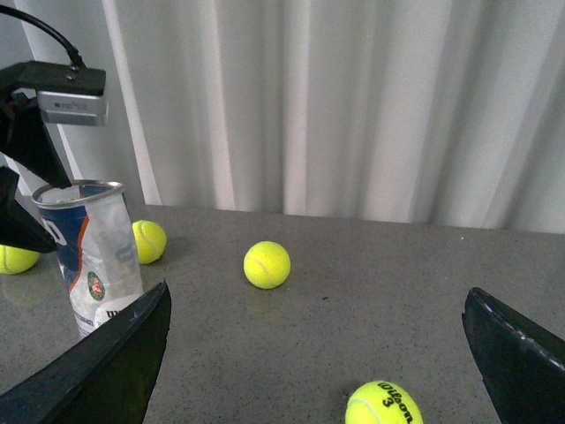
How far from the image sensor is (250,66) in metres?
0.58

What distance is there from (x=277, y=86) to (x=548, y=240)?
56.0cm

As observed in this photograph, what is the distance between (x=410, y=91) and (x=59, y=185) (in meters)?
0.51

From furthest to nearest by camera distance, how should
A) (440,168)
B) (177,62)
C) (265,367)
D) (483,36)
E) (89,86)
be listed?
(440,168)
(177,62)
(483,36)
(265,367)
(89,86)

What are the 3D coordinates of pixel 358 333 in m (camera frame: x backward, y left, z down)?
(-0.443, -0.096, 0.148)

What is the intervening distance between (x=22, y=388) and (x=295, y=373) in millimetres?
368

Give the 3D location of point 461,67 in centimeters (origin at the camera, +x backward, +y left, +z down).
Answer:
(-55.3, -28.3, -23.6)

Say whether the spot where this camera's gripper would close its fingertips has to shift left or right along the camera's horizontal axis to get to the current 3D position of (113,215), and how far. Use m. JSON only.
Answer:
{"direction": "left", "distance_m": 0.166}

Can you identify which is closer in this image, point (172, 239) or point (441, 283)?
point (441, 283)

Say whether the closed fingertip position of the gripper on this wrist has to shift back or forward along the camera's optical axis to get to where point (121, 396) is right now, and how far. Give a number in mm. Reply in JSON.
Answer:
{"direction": "back", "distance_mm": 24}

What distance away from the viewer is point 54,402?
0.193 ft

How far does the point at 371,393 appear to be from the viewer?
12.27 inches

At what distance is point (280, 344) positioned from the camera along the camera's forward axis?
0.43 meters

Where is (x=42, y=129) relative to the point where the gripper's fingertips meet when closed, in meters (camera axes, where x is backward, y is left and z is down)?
(-0.186, 0.206, -0.094)

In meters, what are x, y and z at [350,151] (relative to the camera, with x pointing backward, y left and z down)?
(-0.640, -0.122, -0.118)

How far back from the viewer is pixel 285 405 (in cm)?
36.2

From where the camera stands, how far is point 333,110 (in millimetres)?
596

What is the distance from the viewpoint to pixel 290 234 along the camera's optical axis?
646mm

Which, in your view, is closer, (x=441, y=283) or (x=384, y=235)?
(x=441, y=283)

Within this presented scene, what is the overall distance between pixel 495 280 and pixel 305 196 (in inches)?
13.73

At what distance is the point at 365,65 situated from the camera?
563mm

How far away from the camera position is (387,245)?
2.026ft

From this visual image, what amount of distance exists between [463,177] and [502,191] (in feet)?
0.24

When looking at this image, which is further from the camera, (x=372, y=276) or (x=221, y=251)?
(x=221, y=251)

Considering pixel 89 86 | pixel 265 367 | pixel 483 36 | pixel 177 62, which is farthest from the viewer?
pixel 177 62

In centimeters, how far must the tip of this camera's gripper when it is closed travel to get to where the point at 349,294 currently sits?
42.4

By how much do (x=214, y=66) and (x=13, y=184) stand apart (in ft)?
1.30
